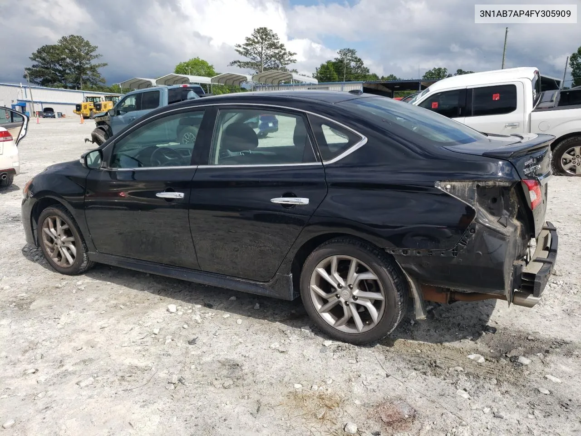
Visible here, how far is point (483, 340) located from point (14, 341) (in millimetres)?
3468

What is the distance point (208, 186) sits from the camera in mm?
3645

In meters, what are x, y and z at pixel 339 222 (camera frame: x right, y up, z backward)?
(0.32, -0.03, -3.08)

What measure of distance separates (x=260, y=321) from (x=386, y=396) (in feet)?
4.25

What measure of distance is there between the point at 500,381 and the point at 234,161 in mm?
2342

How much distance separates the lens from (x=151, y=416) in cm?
266

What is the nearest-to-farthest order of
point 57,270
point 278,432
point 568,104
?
point 278,432 → point 57,270 → point 568,104

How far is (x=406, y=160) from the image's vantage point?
2.96 meters

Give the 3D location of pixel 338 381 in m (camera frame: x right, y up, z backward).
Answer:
(0.30, -1.01, -2.93)

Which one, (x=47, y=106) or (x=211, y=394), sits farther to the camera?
(x=47, y=106)

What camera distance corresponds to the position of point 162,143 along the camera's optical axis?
13.7ft

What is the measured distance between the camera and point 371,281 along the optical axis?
3176 mm

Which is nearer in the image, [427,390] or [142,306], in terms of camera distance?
[427,390]

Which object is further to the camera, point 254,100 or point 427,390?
point 254,100

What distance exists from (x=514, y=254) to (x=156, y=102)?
13.2 meters

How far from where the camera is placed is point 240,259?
11.9 feet

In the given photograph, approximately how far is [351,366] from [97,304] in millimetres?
2374

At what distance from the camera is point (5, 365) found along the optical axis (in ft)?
10.7

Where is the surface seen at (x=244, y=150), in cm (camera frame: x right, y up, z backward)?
(-35, 52, -363)

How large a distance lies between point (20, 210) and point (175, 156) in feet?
16.8

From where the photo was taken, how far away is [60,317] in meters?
3.96

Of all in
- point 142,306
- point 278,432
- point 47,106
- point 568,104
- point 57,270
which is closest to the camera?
point 278,432

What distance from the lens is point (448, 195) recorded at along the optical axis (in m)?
2.78
